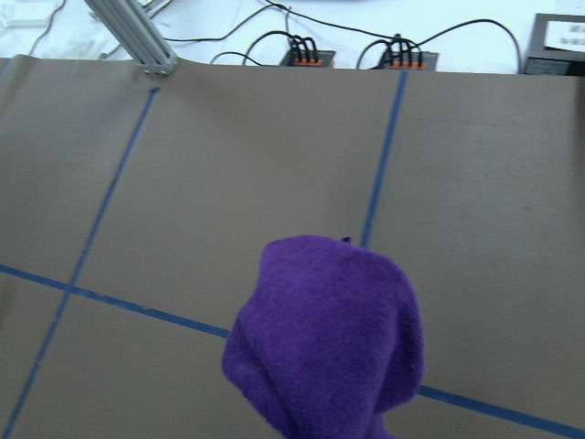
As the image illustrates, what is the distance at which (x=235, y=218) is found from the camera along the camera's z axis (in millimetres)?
569

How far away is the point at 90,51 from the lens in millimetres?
968

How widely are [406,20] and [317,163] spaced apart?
35.7 cm

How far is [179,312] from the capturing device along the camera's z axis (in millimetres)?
538

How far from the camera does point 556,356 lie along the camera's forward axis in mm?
408

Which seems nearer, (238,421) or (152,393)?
(238,421)

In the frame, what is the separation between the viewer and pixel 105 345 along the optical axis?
549 millimetres

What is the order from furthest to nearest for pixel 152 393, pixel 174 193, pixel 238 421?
pixel 174 193, pixel 152 393, pixel 238 421

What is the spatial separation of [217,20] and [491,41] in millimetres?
543

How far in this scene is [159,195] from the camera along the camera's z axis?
0.620 metres

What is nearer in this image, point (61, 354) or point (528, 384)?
point (528, 384)

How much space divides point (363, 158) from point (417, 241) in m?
0.132

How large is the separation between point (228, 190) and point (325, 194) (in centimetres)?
14.1

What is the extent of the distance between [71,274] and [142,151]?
0.211 metres

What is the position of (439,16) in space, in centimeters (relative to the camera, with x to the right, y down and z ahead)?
(24.7, -34.2, 71.7)

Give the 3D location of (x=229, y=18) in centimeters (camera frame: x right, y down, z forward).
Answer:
(-13.3, -41.6, 88.2)

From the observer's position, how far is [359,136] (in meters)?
0.564

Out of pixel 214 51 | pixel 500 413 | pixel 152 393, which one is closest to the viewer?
pixel 500 413

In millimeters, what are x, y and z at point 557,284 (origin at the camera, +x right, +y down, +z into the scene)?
(269, 68, 431)

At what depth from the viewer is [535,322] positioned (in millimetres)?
423

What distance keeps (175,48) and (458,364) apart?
80.7cm

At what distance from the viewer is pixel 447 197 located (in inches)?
19.64
